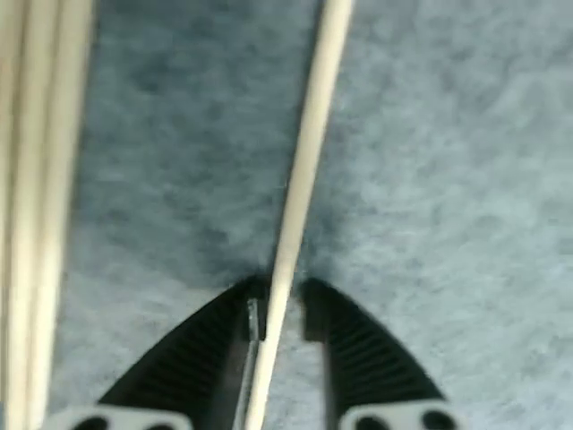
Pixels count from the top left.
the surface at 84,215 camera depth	12.1 centimeters
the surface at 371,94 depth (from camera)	11.0 centimeters
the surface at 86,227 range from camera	12.3 centimeters
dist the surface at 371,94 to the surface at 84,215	9.1 centimeters
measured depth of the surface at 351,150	11.6 centimeters
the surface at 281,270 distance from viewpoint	13.0 centimeters
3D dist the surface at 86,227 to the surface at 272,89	7.0 centimeters
